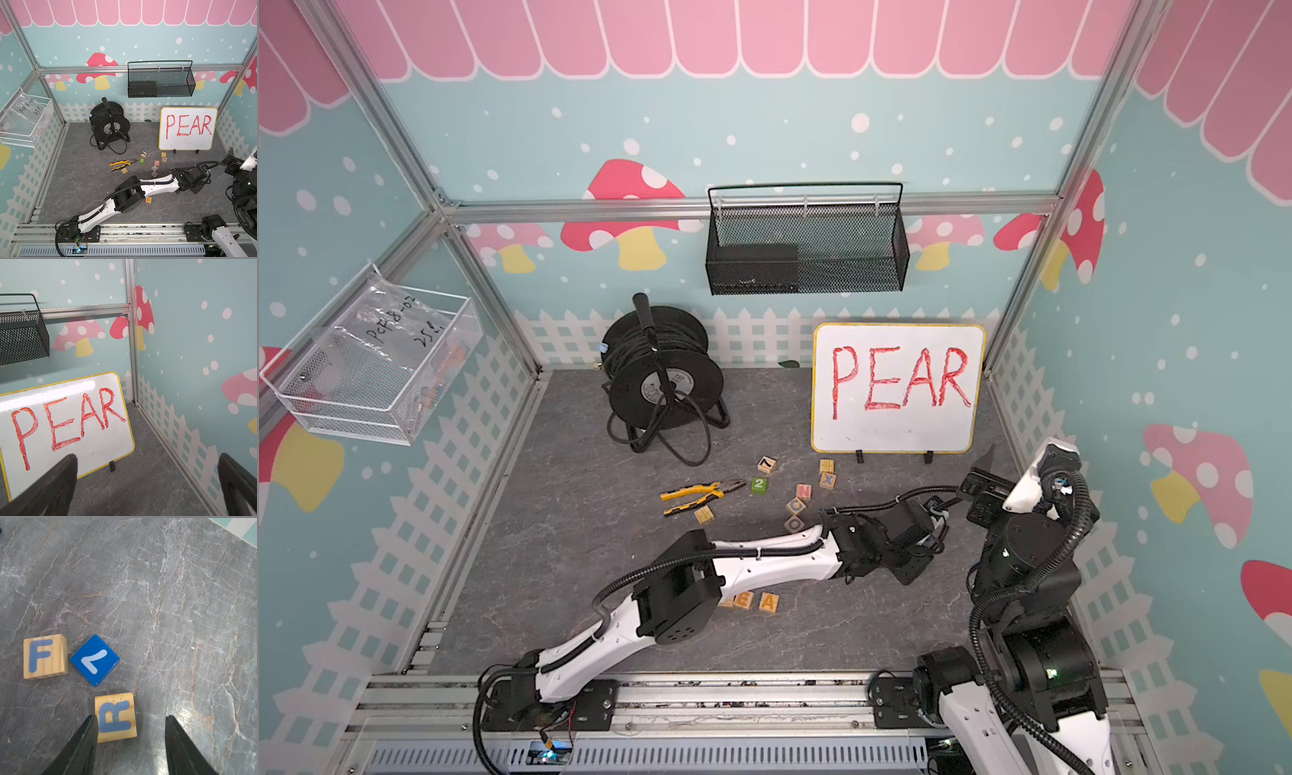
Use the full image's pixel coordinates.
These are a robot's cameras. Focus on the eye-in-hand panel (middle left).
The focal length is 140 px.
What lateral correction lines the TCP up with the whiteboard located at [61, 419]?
left 0.266 m
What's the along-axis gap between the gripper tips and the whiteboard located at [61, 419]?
0.282 m
